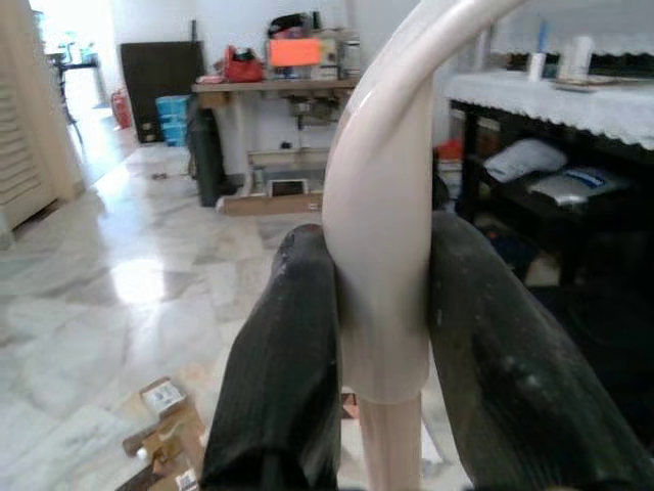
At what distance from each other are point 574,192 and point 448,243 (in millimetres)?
1354

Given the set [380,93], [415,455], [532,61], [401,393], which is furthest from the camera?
[532,61]

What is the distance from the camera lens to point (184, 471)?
91.2 cm

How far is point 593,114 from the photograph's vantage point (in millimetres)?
1220

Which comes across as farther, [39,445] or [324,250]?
[39,445]

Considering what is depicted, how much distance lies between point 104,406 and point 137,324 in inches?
14.28

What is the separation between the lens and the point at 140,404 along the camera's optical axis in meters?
1.111

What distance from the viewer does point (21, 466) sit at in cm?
96.3

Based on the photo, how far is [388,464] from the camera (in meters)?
0.122

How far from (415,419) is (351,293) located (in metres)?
0.061

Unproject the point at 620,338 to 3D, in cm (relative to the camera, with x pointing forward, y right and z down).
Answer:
(97.2, 69.8, 23.9)

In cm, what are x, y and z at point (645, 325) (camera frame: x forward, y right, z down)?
(100.6, 78.2, 21.8)

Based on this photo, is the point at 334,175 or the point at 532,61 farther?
the point at 532,61

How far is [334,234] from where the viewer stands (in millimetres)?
79

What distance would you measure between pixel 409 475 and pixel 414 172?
0.348 feet

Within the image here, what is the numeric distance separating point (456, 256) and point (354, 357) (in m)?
0.035

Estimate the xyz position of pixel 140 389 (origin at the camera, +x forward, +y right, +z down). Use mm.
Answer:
(1160, -521, 429)

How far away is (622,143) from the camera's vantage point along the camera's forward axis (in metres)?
1.158

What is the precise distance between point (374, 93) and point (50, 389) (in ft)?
4.696

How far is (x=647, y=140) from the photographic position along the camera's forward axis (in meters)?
1.071

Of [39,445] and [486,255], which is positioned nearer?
[486,255]

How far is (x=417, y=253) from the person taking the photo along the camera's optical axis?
0.078 metres

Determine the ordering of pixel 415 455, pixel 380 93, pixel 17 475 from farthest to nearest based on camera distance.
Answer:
pixel 17 475, pixel 415 455, pixel 380 93
